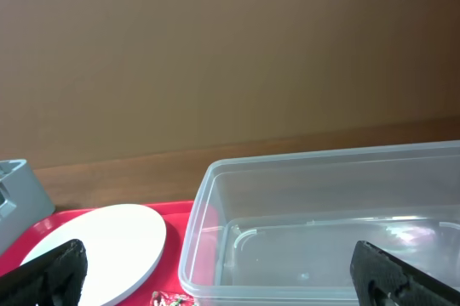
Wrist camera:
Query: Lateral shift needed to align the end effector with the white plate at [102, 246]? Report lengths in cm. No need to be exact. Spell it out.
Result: left: sixteen centimetres
